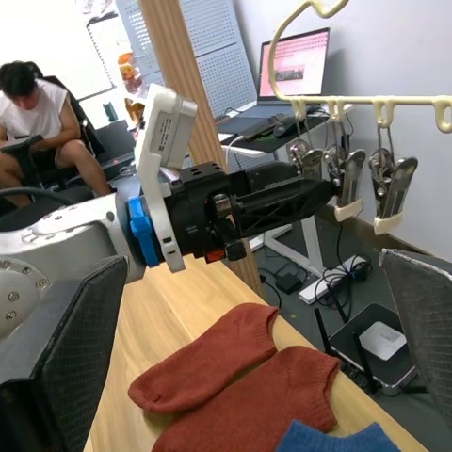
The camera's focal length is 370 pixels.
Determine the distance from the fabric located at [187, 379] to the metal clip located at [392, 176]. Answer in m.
About 0.307 metres.
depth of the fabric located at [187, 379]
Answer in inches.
About 16.0 inches.
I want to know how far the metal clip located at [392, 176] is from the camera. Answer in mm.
About 220 millimetres.
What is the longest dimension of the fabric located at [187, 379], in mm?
About 183 millimetres.
